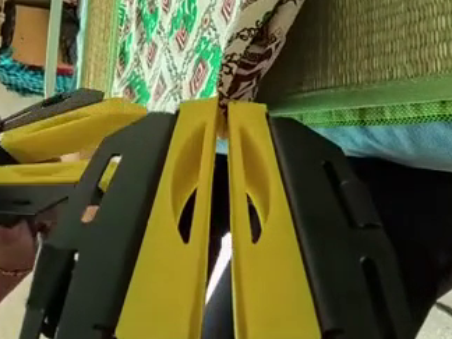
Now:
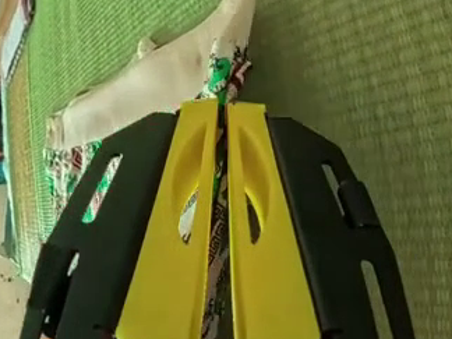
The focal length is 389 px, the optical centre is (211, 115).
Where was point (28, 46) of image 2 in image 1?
out of view
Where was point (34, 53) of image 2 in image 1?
out of view
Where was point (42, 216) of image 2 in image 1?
[114, 53]
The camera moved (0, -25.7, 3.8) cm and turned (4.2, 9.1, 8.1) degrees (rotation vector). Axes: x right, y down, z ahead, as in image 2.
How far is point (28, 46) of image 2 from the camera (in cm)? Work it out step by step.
Same point in image 1: out of view, so can't triangulate
Depth ≈ 86.1 cm
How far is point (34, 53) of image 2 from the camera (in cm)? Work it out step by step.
Same point in image 1: out of view, so can't triangulate
Depth ≈ 82.0 cm
